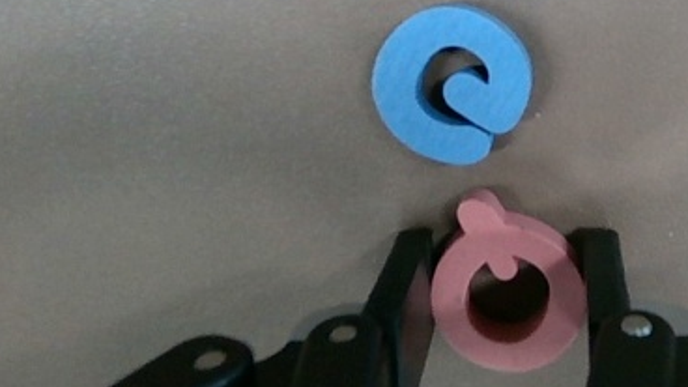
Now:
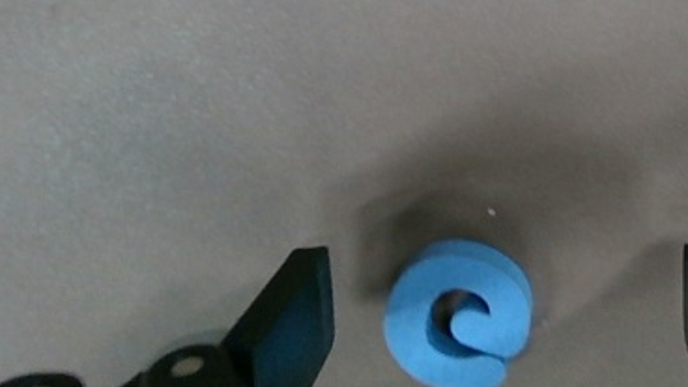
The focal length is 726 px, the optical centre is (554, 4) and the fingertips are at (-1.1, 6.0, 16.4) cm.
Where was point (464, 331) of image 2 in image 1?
[457, 94]
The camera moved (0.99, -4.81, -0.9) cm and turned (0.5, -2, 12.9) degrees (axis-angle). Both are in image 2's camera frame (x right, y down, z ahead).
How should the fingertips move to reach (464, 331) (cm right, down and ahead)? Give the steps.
In image 1: (457, 94)
Lens distortion: small
Corrected for the turn = (457, 94) rotated by (-0.5, 2, -12.9) degrees = (506, 117)
Parallax in y = 117 − 331 = -214 px
Pixels from centre = 117 − 4 = 113 px
Depth = (focal length × move down − pixels from centre × move ahead) / parallax = (726 × (-4.81) − 113 × (-0.9)) / (-214) = (-3492.06 − (-101.7)) / (-214) = -3390.36 / (-214) = 15.8 cm
Right of the camera = (x − centre x) × depth / focal length = (464 − 554) × 15.8 / 726 = -2.0 cm
Down from the camera = (y − centre y) × depth / focal length = (331 − 4) × 15.8 / 726 = 7.1 cm
From the fingertips = (right, down, depth) − fingertips = (-2.0, 7.1, 15.8) − (-1.1, 6.0, 16.4) = (-0.9, 1.1, -0.6) cm
If I closed now, would that point be between the fingertips? maybe
